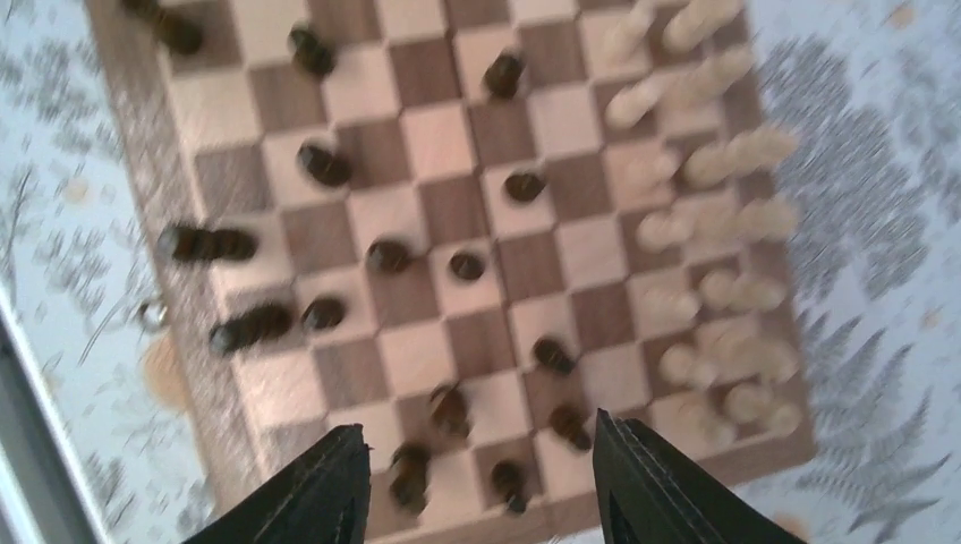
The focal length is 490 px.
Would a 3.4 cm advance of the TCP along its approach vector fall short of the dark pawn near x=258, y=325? Yes.
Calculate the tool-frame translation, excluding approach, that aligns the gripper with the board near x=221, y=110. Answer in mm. Left 116 mm; up 47 mm.
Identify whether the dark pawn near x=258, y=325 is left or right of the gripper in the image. Left.
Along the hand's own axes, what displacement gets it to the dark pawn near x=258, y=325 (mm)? Left 90 mm; down 25 mm; forward 85 mm.
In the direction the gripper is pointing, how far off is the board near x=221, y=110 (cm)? ~14.0 cm.
